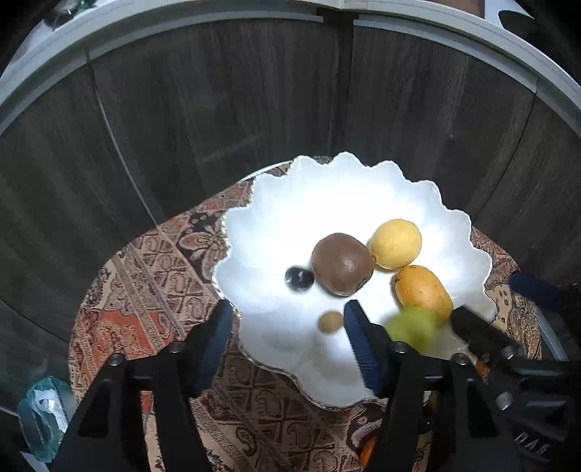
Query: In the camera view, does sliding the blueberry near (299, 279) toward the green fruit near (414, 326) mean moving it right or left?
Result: right
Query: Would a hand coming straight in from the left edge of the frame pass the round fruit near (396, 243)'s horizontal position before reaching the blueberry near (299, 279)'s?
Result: no
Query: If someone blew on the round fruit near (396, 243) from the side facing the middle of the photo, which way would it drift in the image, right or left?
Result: right
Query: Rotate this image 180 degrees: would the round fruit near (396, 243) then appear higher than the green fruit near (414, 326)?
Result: no
